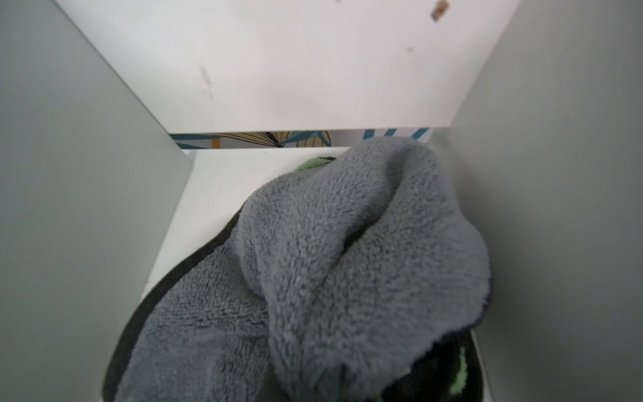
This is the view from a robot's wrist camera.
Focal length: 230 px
The photo places point column 297, row 375 at a depth of 0.069 meters.
The photo places point column 137, row 57 at a depth of 0.104 meters.
The photo places point column 73, row 288 at a depth of 0.091 meters.
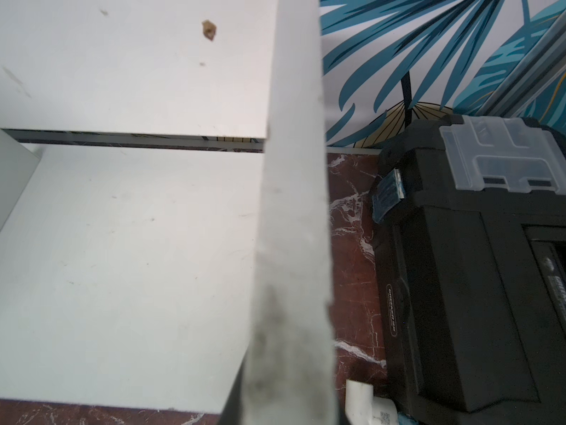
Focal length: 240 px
The photo places point column 421, row 389 at a depth of 0.235 meters.
The photo places point column 134, row 26 at a depth of 0.091 meters.
The photo places point column 400, row 225 at a depth of 0.301 meters.
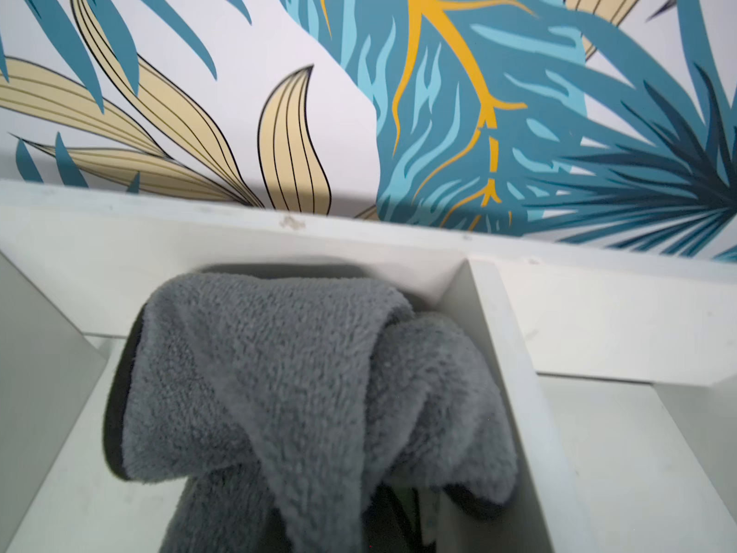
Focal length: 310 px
The photo places point column 152, row 523 at a depth of 0.134 meters.
The photo places point column 80, row 479 at a depth of 0.136 meters.
The photo places point column 297, row 46 at a depth of 0.271 meters.
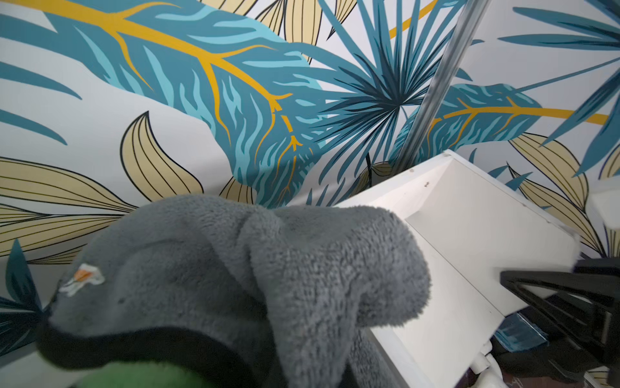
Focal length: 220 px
The photo places point column 556, row 250 at a depth of 0.188 meters.
The photo places point column 277, row 370 at a depth of 0.063 meters.
The photo places point column 506, row 267 at a depth of 0.225 meters.
